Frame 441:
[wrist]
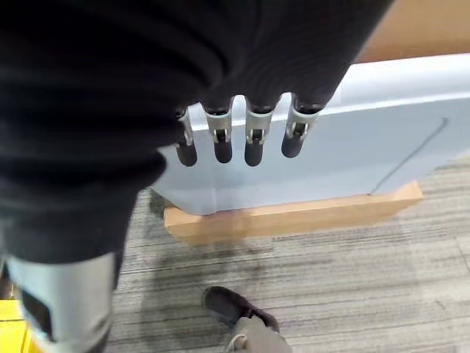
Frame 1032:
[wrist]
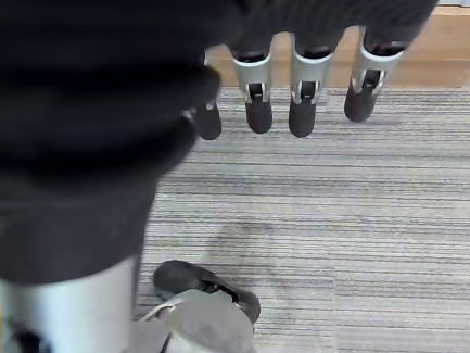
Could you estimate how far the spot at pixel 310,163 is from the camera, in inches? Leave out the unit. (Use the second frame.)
24.6

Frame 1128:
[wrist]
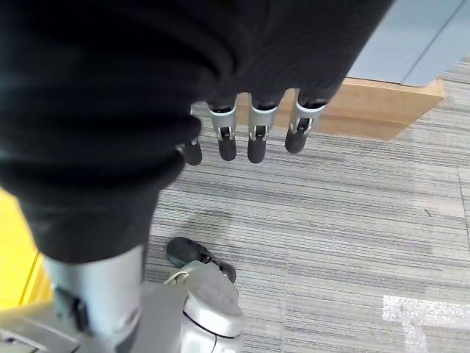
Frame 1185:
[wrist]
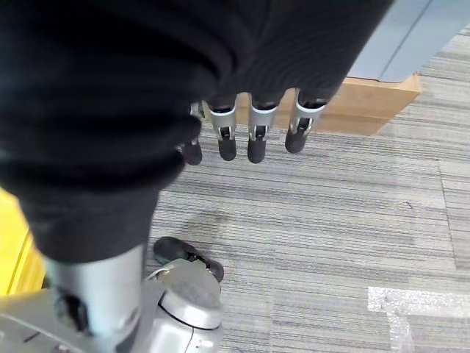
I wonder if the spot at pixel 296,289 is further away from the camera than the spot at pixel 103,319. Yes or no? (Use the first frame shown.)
Yes

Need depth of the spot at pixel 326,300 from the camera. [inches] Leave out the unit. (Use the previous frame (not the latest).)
21.0

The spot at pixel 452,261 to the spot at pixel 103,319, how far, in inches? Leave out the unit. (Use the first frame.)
30.0

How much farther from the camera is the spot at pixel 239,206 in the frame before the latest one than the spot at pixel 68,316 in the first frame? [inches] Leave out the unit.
19.9

